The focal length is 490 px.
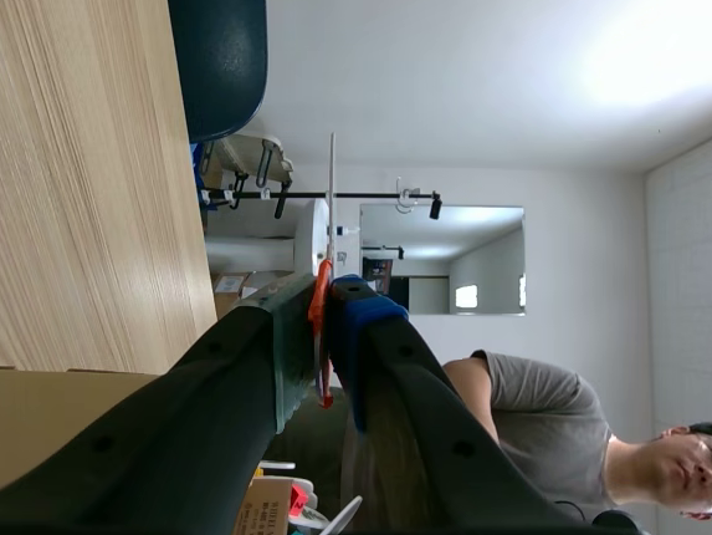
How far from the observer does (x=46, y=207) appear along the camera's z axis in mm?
276

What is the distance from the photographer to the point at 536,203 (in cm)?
254.7

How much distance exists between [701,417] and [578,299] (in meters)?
0.758

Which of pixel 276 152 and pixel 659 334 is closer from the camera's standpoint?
pixel 276 152

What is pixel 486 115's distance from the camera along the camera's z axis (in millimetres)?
1970

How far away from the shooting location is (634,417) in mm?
2462

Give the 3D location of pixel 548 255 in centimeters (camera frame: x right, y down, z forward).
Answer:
(101.6, -6.2, 253.2)

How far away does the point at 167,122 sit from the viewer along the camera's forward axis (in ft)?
1.459

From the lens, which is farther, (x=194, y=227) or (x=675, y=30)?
(x=675, y=30)

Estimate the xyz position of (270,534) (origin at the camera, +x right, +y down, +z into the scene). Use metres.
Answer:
(-0.116, 0.361, 0.650)

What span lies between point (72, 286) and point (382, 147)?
211.7 cm

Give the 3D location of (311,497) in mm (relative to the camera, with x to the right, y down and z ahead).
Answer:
(-72, 371, 778)

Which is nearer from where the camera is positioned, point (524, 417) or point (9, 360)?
point (9, 360)

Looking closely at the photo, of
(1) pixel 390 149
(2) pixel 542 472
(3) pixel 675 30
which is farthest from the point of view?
(1) pixel 390 149

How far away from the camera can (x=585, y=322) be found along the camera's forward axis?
2503mm

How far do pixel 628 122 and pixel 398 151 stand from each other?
39.46 inches

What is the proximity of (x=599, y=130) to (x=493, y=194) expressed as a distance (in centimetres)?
62.2

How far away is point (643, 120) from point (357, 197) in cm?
122.4

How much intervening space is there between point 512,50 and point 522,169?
1103mm

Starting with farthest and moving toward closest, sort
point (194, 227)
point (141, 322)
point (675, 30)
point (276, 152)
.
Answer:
point (276, 152)
point (675, 30)
point (194, 227)
point (141, 322)

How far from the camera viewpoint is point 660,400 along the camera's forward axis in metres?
2.386

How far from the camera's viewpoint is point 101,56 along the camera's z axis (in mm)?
332

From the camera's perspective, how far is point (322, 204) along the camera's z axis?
2258 mm
